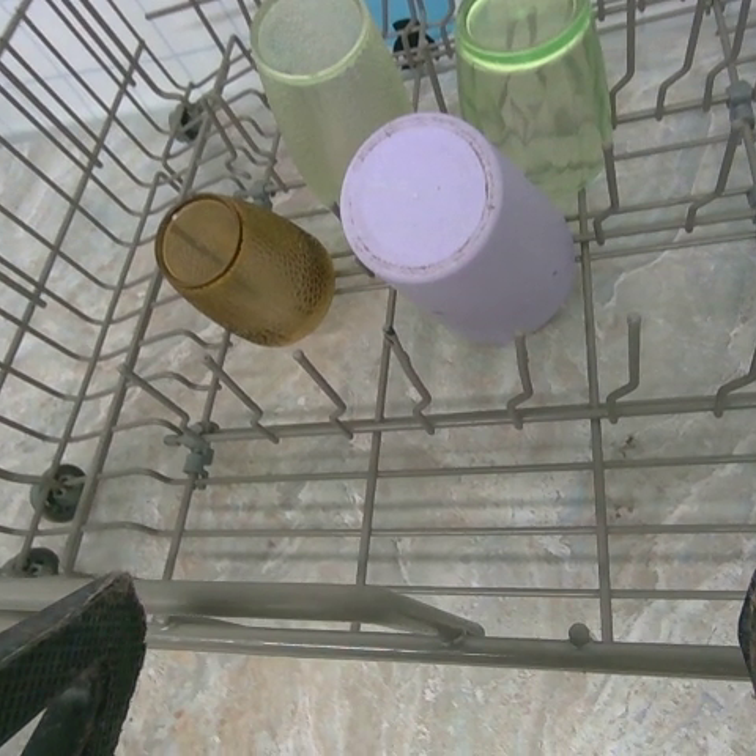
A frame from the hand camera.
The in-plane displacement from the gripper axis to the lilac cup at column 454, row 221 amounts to 0.01m to the right and 0.03m up.
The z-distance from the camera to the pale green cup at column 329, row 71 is 0.28m.
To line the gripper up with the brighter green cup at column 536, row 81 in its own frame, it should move 0.04m to the right and 0.07m up.
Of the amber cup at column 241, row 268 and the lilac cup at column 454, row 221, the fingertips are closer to the lilac cup.
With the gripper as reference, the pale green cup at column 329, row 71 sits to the left.
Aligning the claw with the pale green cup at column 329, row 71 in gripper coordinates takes 0.05m to the left and 0.08m up.
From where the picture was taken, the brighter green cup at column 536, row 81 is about 0.28m away.
